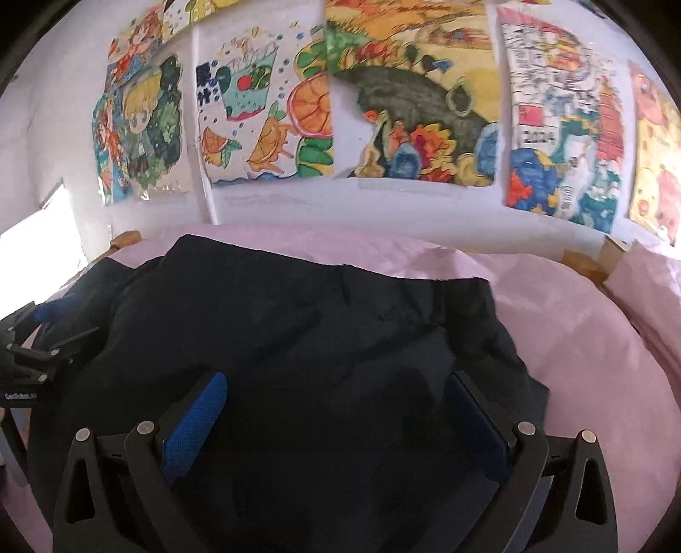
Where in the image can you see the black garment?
(298, 332)

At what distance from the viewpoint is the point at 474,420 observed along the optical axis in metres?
0.08

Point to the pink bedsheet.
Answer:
[596, 332]

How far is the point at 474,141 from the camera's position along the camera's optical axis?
0.30 meters

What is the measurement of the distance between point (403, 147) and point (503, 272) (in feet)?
0.76

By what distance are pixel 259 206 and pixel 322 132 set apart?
0.604ft

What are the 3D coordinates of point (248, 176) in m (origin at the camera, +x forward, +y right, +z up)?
(0.423, -0.158, 0.215)

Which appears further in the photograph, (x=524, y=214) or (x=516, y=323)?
(x=524, y=214)

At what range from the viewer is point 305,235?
1.284 feet

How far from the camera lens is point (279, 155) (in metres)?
0.39

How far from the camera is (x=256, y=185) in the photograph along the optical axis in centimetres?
43.5

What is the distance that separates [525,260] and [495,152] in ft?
0.55

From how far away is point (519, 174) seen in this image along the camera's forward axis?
296 millimetres

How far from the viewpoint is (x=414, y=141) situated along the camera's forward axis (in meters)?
0.33

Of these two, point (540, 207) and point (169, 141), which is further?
point (169, 141)

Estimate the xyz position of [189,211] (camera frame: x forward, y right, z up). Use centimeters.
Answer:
(50.9, -33.4, 19.1)

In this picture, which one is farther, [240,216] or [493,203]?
[240,216]

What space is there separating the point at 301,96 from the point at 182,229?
1.040 feet

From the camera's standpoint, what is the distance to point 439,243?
0.41 metres
